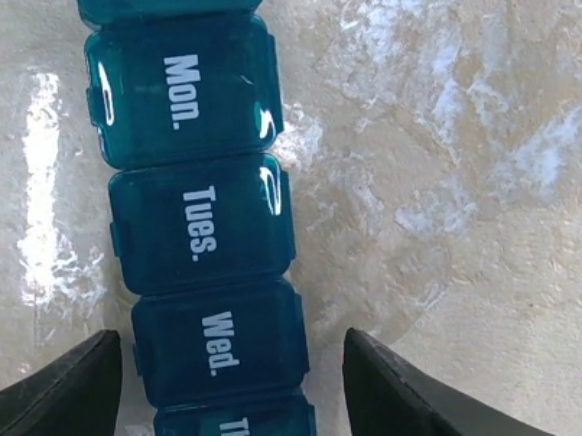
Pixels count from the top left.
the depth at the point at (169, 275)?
In camera coordinates, the point at (169, 275) has a depth of 12.7 cm.
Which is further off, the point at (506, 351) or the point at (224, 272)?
Comparing the point at (506, 351) with the point at (224, 272), the object at greater depth is the point at (506, 351).
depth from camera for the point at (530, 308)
The camera is separated from the point at (530, 308) by 16.7 cm.
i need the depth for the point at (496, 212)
The range from the camera to the point at (496, 212) is 16.1 cm.
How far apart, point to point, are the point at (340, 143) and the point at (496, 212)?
The vector from the point at (340, 143) to the point at (496, 212) has a length of 4.8 cm.
